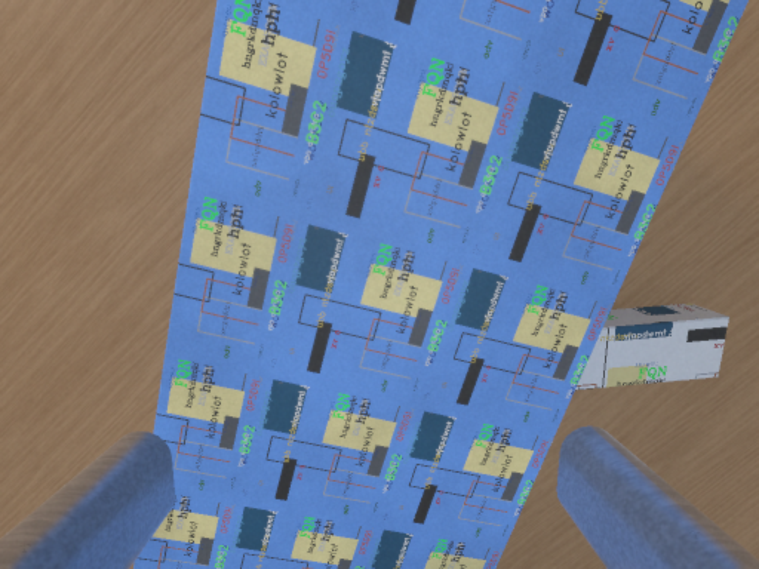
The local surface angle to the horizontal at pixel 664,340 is 0 degrees.
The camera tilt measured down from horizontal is 75 degrees.
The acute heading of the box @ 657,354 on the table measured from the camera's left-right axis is 4 degrees.
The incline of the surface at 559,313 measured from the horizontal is 0 degrees.
